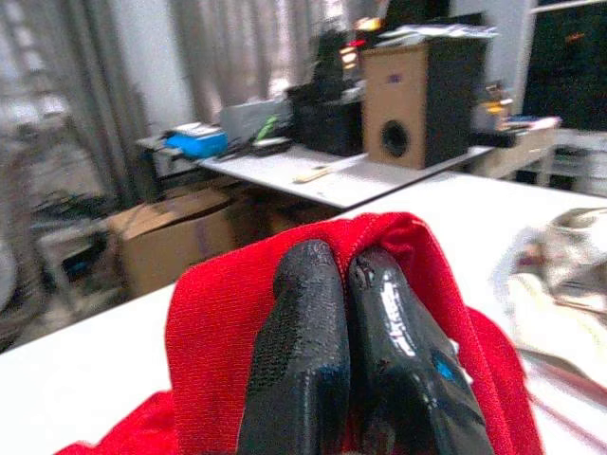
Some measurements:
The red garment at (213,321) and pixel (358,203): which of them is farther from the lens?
pixel (358,203)

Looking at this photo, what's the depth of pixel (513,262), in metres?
0.595

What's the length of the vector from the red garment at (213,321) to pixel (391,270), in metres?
0.061

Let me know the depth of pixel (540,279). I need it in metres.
0.470

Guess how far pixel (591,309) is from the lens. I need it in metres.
0.442

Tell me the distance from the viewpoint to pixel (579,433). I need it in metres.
0.344

